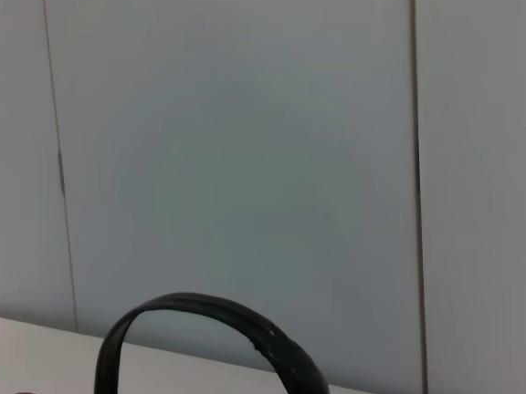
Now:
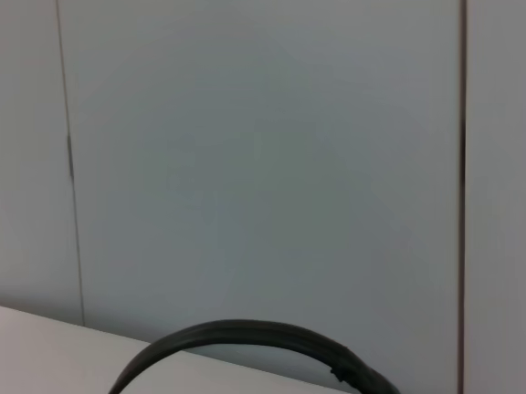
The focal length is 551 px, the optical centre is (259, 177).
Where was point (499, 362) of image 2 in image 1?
[459, 350]
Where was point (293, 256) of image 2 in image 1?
[271, 259]
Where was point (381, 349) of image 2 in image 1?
[353, 343]
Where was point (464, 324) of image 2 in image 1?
[426, 316]
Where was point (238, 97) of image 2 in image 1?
[217, 113]
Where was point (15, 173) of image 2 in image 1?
[9, 189]
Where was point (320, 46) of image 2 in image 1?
[289, 66]
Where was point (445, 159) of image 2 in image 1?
[403, 165]
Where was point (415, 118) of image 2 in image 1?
[375, 129]
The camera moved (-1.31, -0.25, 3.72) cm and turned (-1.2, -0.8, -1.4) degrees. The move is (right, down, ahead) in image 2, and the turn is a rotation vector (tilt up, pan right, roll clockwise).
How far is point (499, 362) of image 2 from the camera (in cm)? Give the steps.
In image 1: (459, 350)
Lens distortion: small
Without the rotation = (459, 350) rotated by (1.2, 0.8, 1.4) degrees = (462, 343)
Parallax in x = 462 - 499 = -37 px
Pixels from centre = 462 - 259 = 203 px
Depth = (focal length * move right - pixels from centre * move ahead) / parallax = (551 * (-1.31) - 203 * 3.72) / (-37) = (-721.81 - 755.16) / (-37) = -1476.97 / (-37) = 39.9 cm
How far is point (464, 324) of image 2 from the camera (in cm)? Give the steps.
In image 1: (426, 316)
Lens distortion: small
Without the rotation = (426, 316) rotated by (1.2, 0.8, 1.4) degrees = (430, 308)
Parallax in x = 430 - 464 = -34 px
Pixels from centre = 430 - 259 = 171 px
Depth = (focal length * move right - pixels from centre * move ahead) / parallax = (551 * (-1.31) - 171 * 3.72) / (-34) = (-721.81 - 636.12) / (-34) = -1357.93 / (-34) = 39.9 cm
